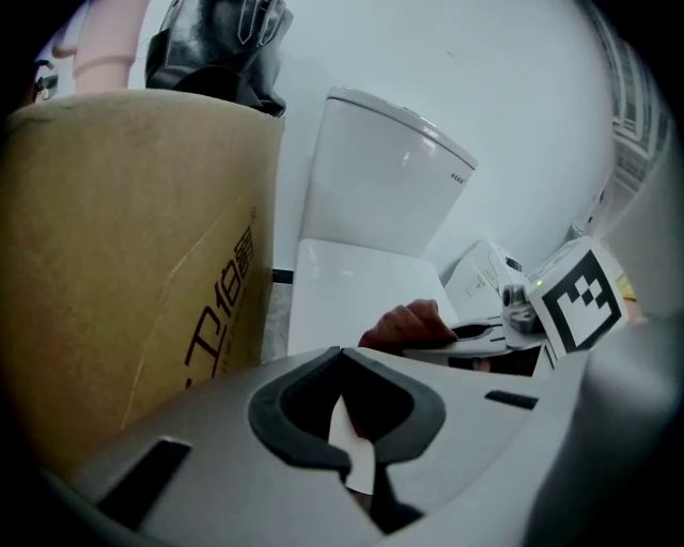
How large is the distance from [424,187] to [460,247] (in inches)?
25.01

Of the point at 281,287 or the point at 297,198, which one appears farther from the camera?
the point at 281,287

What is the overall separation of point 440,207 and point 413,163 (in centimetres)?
14.0

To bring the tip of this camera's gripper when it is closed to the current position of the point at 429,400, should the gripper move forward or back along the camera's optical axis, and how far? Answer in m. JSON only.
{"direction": "back", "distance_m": 0.063}

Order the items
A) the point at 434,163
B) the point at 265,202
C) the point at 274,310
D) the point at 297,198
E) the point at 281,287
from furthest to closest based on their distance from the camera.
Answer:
the point at 281,287 > the point at 274,310 > the point at 297,198 > the point at 265,202 > the point at 434,163

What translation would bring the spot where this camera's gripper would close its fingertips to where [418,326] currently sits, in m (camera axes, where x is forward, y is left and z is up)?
(0.026, -0.062, 0.003)

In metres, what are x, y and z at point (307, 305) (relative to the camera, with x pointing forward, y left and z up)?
(0.237, 0.052, -0.050)

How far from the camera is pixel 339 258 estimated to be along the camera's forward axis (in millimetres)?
315

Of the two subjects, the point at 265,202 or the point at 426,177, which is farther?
the point at 265,202

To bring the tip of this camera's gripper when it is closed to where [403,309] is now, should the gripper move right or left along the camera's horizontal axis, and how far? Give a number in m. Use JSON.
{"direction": "right", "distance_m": 0.054}

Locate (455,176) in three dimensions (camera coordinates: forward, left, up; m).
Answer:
(0.290, -0.258, 0.216)

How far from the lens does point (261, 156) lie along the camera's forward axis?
9.72 inches

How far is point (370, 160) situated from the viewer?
0.862ft

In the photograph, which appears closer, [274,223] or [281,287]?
[274,223]

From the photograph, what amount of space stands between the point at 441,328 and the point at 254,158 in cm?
34.8

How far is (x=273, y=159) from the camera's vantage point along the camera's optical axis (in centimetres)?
33.2

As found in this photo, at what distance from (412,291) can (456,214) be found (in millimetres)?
544

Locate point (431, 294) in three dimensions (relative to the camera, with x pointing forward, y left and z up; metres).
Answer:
(0.342, -0.206, -0.052)

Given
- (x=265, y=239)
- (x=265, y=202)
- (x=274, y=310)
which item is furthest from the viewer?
(x=274, y=310)

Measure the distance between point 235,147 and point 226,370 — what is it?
31.1 centimetres

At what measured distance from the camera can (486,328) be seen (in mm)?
121

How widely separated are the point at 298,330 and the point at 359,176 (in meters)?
0.289

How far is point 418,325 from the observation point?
0.446 feet

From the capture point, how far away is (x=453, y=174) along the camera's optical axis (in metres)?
0.286

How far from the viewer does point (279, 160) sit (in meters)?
0.400

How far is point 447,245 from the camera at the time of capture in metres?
0.731

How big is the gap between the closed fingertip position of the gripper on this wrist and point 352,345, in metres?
0.120
